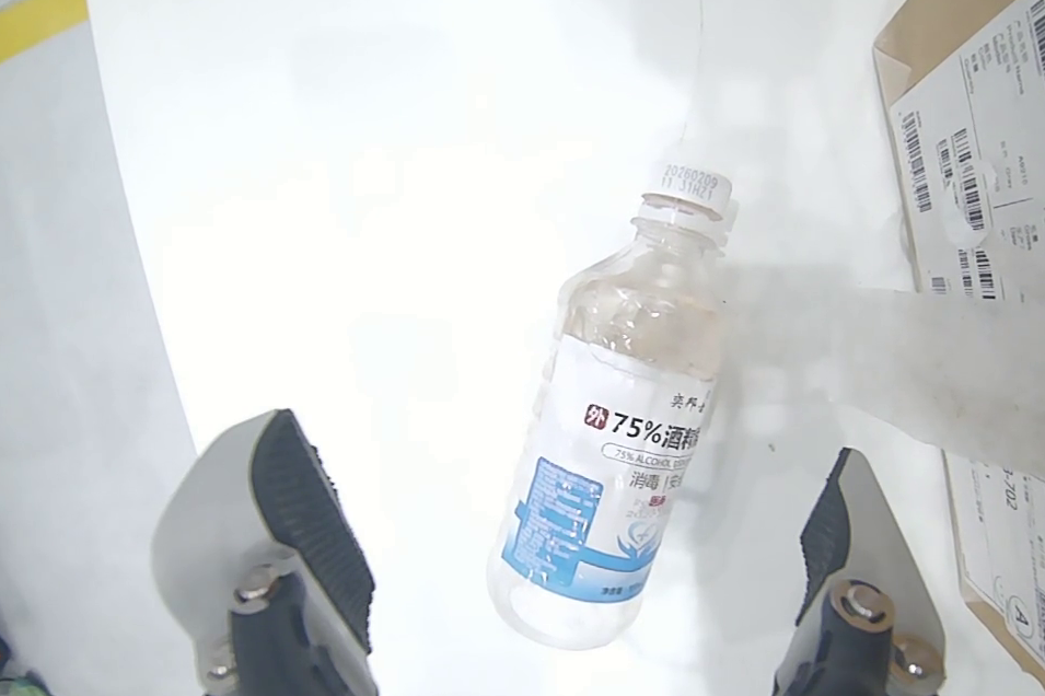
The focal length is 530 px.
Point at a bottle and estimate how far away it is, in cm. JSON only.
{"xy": [605, 460], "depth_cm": 17.7}
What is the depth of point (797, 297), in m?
0.212
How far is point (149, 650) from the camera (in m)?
1.196
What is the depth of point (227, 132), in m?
0.231
